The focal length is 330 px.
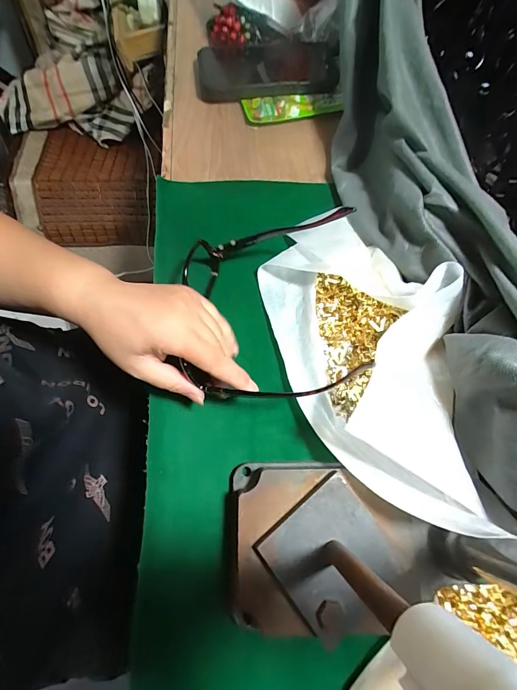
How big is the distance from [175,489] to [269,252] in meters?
0.24

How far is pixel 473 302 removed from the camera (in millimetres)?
281

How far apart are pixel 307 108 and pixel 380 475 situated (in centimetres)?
41.8

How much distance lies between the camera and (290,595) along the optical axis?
0.23m

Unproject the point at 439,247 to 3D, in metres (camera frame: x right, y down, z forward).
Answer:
(0.153, -0.083, 0.283)

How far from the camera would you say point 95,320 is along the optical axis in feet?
0.79

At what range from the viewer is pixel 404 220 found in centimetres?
29.4

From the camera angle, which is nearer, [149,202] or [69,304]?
[69,304]

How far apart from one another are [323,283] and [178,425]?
0.624 feet

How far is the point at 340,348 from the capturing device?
0.32m

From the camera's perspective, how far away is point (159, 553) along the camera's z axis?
0.860 ft

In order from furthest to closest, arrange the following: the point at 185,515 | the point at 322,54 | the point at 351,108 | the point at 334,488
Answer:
the point at 322,54 → the point at 351,108 → the point at 185,515 → the point at 334,488

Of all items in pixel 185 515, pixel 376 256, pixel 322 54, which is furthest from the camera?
pixel 322 54

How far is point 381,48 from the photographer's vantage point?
0.30 meters

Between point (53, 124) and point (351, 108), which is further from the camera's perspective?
point (53, 124)

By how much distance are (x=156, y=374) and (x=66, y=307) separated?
84 millimetres

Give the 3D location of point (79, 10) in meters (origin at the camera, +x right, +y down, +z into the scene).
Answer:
(-0.466, -0.873, 0.873)

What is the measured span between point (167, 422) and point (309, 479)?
12.8 cm

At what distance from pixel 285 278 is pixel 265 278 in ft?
0.07

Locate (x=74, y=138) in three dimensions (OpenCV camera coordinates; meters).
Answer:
(-0.495, -0.556, 0.902)

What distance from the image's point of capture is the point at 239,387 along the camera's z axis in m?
0.25

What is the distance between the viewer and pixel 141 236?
0.85 m

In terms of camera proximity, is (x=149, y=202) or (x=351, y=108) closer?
(x=351, y=108)
